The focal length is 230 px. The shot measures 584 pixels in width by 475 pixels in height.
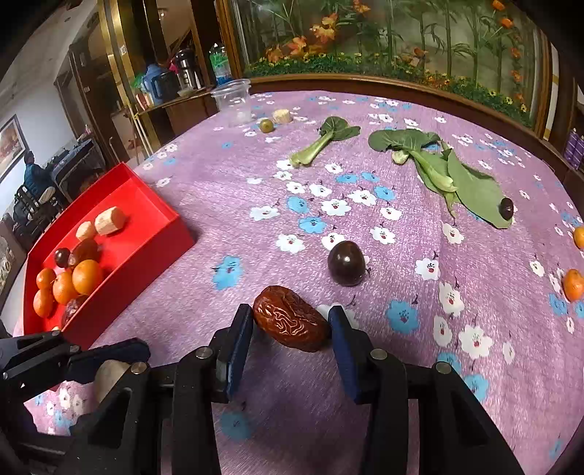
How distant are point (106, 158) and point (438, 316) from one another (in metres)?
4.150

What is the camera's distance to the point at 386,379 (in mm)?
62

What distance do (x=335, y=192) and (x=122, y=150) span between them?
3879 mm

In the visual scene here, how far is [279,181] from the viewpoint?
0.222 metres

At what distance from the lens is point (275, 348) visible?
0.122 meters

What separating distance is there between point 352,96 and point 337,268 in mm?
497

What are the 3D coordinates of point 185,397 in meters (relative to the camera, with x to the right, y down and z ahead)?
(-0.031, 0.044, 0.053)

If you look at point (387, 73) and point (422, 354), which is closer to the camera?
point (422, 354)

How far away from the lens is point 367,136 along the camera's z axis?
28.1 cm

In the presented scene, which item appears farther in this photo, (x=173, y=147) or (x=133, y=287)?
(x=173, y=147)

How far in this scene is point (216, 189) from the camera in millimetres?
229

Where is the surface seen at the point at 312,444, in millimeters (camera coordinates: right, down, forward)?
(12, 99, 83)

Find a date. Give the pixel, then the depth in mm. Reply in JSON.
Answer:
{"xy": [289, 318], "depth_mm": 108}

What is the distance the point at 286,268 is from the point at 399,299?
7.9cm

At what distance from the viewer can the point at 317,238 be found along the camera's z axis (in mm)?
169

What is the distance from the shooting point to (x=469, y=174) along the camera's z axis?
0.200m

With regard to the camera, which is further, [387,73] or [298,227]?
[387,73]

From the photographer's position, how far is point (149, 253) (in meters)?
0.151
